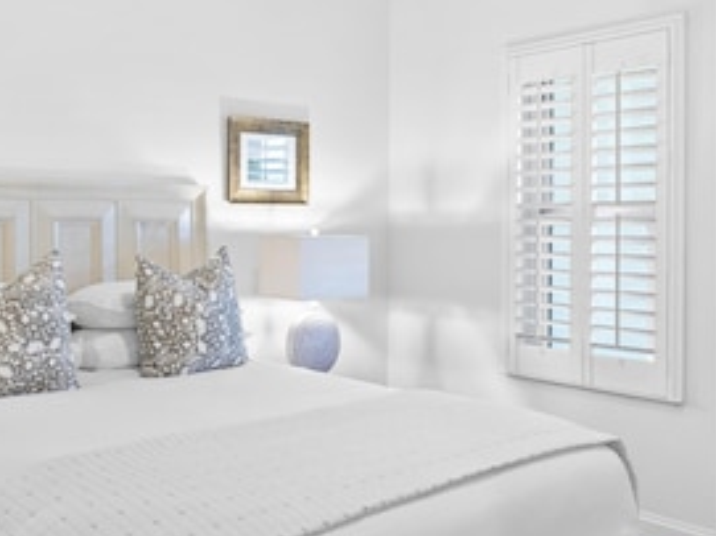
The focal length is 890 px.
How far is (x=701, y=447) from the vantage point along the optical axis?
3.69m

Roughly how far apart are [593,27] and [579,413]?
66.4 inches

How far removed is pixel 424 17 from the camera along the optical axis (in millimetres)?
4634

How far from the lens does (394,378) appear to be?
15.8 ft

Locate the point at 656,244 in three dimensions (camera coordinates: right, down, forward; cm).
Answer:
(119, -10, 372)

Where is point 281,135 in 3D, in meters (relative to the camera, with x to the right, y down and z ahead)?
(-0.38, -0.65, 4.31)

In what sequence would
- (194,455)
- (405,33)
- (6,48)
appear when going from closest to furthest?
(194,455) < (6,48) < (405,33)

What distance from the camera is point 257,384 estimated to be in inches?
116

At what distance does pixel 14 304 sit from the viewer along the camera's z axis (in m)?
2.71

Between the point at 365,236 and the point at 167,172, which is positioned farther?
the point at 365,236

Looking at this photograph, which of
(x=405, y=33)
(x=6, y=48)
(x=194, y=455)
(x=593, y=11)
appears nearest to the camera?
(x=194, y=455)

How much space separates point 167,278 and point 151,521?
1.72 meters

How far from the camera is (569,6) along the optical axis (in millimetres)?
4002

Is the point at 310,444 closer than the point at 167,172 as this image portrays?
Yes

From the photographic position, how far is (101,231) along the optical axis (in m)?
3.57

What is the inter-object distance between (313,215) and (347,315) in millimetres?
566

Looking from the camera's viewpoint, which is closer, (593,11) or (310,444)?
(310,444)

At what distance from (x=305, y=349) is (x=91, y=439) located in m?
2.03

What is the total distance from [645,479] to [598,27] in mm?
1915

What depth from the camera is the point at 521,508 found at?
6.49 feet

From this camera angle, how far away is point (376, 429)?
2.28m

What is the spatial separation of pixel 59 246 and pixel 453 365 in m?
2.08

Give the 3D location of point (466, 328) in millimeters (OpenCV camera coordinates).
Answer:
(524, 295, 4513)
